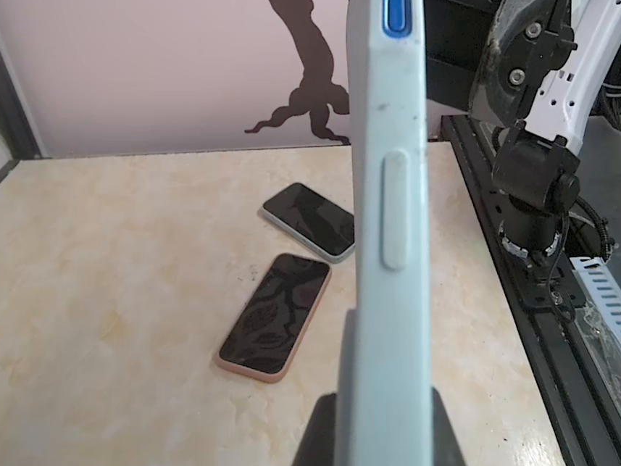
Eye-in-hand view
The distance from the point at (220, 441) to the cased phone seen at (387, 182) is 45 cm.
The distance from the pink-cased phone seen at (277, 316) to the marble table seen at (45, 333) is 25 cm.
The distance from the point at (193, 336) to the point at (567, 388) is 38 cm.
